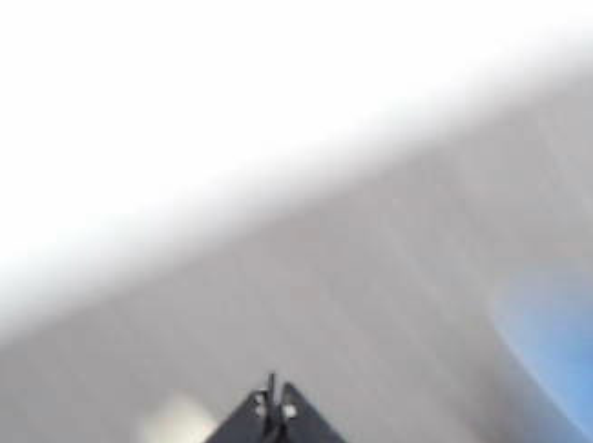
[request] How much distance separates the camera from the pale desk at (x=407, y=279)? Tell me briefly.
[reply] The depth is 28.2 inches.
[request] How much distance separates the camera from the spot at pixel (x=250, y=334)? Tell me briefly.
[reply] The depth is 26.6 inches.
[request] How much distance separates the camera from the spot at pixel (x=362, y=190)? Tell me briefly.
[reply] The depth is 33.5 inches.
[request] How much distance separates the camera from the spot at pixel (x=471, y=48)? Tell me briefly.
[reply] The depth is 40.8 inches.
